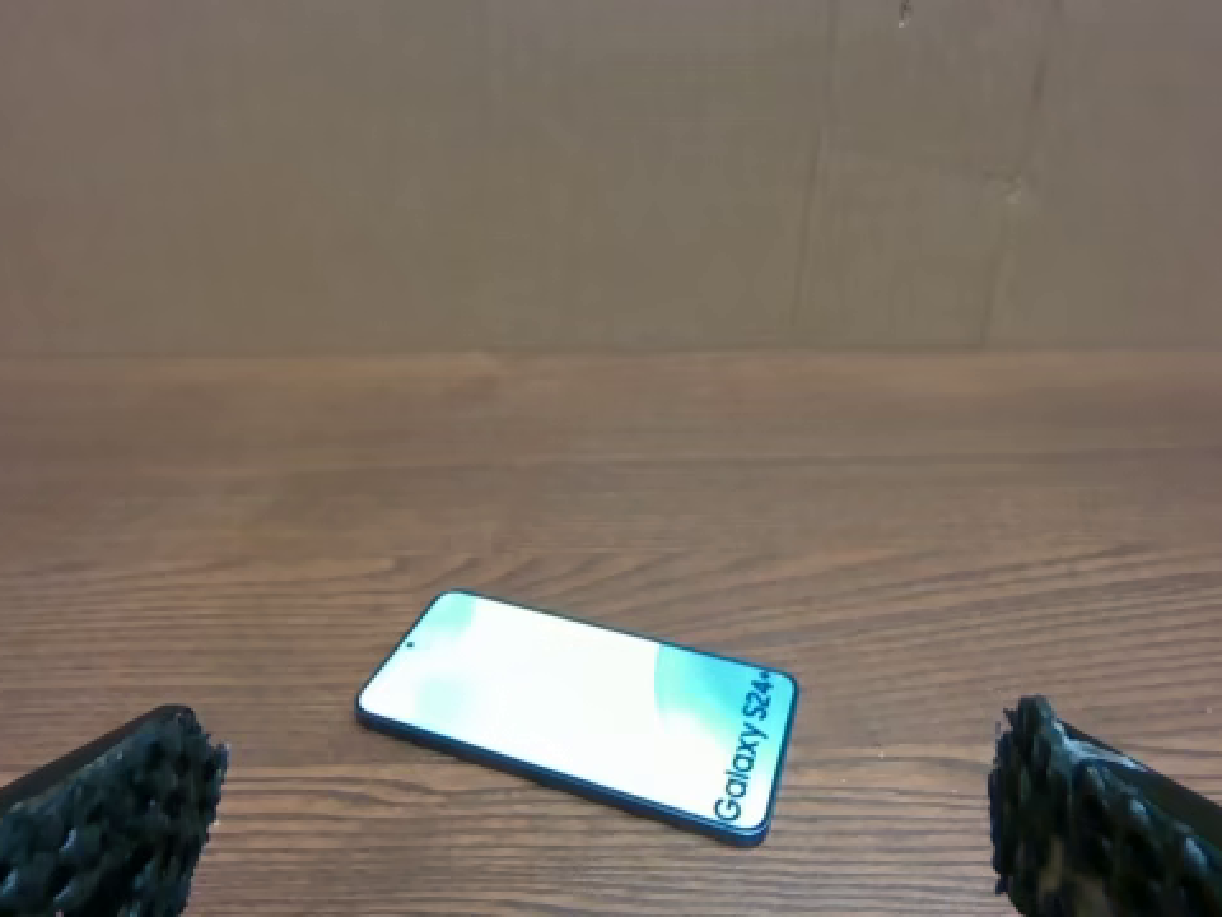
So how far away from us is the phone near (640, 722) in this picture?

Close to 30.3 centimetres.

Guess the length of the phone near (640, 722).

Looks like 15.5 centimetres.

